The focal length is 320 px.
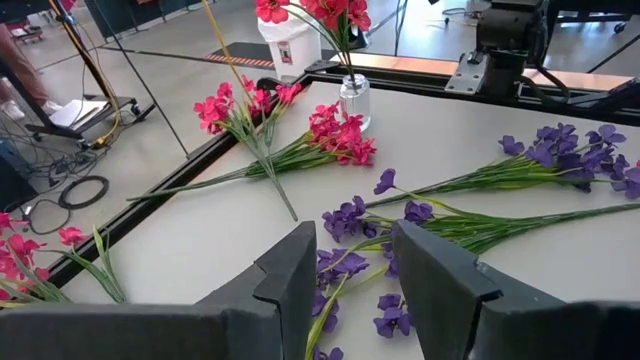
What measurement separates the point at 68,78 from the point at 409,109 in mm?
4036

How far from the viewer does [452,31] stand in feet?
10.440

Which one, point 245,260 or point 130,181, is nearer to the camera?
point 245,260

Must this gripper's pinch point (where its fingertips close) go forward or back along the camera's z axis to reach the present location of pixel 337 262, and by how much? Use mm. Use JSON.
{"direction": "forward", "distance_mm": 214}

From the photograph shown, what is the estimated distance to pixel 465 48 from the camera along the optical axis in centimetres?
283.4

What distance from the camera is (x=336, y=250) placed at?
1.136 ft

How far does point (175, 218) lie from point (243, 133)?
0.558 feet

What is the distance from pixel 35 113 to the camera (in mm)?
2366

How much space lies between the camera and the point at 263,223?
0.405m

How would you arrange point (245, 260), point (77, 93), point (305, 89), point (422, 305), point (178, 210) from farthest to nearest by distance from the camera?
point (77, 93)
point (305, 89)
point (178, 210)
point (245, 260)
point (422, 305)

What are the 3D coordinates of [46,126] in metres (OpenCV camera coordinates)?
(-2.091, -0.428, 2.426)

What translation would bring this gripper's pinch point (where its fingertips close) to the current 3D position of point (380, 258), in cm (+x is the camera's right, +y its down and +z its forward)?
(5.1, 6.1, 23.3)

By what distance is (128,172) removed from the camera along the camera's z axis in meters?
2.094

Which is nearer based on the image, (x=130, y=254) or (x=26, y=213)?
(x=130, y=254)

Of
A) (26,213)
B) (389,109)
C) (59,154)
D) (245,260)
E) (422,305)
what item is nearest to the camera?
(422,305)

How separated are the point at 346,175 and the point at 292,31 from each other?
6.779 ft

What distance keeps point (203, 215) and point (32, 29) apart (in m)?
5.202

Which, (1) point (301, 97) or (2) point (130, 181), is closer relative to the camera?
(1) point (301, 97)

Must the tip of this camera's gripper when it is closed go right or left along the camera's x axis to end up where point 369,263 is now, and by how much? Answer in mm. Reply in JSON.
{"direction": "right", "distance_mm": 39}

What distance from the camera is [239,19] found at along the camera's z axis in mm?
4401

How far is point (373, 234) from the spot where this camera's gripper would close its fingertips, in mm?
259

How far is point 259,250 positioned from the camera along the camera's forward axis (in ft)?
1.227

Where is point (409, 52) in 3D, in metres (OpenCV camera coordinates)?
(0.786, -1.181, 2.919)

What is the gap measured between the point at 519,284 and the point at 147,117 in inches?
119.50

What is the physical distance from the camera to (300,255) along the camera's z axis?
0.256 feet

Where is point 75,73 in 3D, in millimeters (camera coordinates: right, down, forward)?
(-2638, -1170, 3420)

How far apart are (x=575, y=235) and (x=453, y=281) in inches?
14.18
